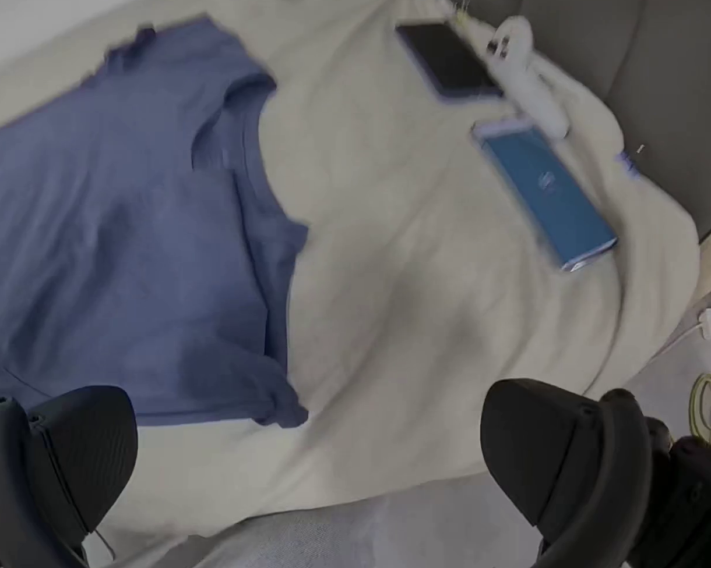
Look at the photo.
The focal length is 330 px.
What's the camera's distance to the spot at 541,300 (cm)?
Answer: 20.4 cm
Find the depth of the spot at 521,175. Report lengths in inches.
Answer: 9.5 in
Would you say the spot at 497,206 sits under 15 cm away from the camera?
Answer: No
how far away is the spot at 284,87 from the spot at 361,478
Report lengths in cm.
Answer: 33.8 cm
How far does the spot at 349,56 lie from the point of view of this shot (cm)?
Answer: 31.1 cm
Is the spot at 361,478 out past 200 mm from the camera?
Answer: No
